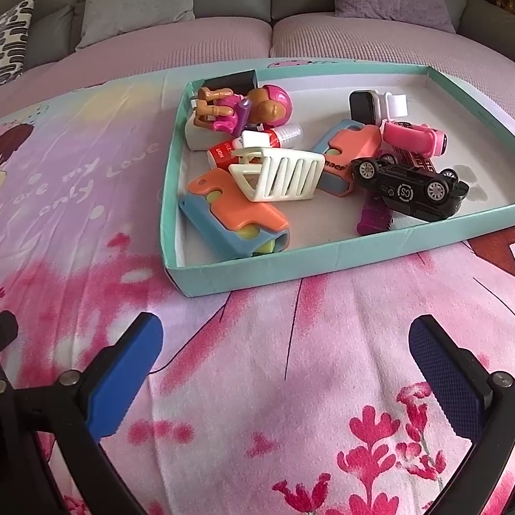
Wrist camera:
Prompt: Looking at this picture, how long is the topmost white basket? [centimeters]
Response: about 5.6 centimeters

